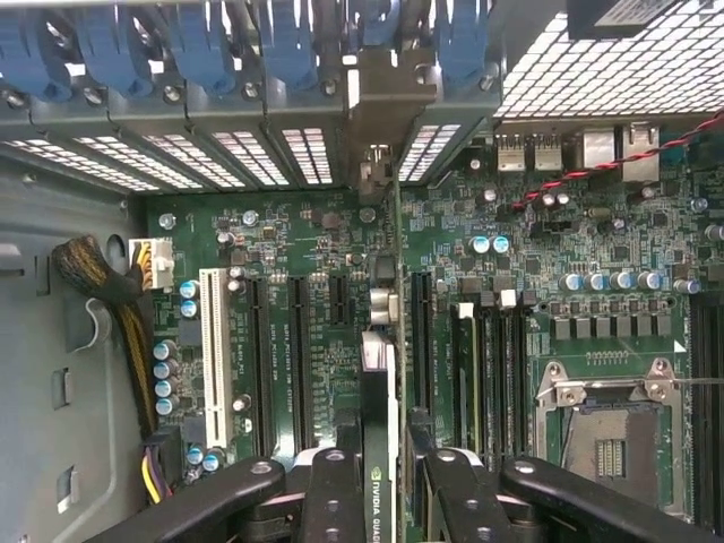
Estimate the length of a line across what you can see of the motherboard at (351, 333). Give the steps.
Actual span ≈ 27.5 cm
Endpoints: (155, 333), (697, 333)
Span in the image = 697 − 155 = 542 px
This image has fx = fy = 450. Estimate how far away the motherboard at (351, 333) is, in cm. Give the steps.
Distance = focal length × actual span / span in the image = 450 × 27.5 / 542 = 22.8 cm
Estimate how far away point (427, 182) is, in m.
0.217
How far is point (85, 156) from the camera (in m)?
0.147
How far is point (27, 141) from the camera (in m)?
0.128
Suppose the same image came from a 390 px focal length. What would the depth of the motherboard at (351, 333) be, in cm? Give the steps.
Distance = focal length × actual span / span in the image = 390 × 27.5 / 542 = 19.8 cm
